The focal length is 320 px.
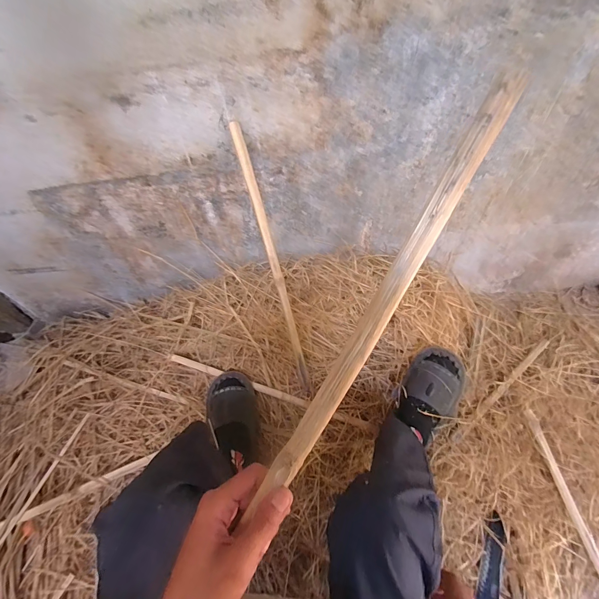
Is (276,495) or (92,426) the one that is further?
(92,426)

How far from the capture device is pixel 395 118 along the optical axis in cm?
65.9

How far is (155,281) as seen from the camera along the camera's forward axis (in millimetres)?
1059

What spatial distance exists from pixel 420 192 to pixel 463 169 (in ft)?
1.997

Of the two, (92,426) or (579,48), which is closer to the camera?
(579,48)

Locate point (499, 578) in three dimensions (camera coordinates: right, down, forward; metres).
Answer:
(0.422, 0.589, 0.680)

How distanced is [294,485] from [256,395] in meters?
0.247

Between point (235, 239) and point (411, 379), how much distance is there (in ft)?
1.957

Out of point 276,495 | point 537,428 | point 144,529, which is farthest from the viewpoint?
point 537,428

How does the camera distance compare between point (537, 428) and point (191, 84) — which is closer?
point (191, 84)

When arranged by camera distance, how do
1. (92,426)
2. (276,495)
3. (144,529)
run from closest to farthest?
1. (276,495)
2. (144,529)
3. (92,426)

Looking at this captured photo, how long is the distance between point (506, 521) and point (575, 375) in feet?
1.567

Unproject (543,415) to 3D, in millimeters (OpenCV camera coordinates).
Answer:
(620, 295, 817)

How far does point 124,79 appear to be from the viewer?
1.947 feet

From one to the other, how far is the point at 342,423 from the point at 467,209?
64.1 cm

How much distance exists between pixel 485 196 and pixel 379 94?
0.381m

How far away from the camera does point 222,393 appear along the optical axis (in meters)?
0.846

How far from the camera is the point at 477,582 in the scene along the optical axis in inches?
26.62

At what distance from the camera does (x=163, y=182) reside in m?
0.765

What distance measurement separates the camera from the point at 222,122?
2.158 ft

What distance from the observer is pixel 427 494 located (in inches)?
16.70

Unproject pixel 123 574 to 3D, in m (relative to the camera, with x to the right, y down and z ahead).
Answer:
(-0.191, 0.300, 0.351)

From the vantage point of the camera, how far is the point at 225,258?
945 mm
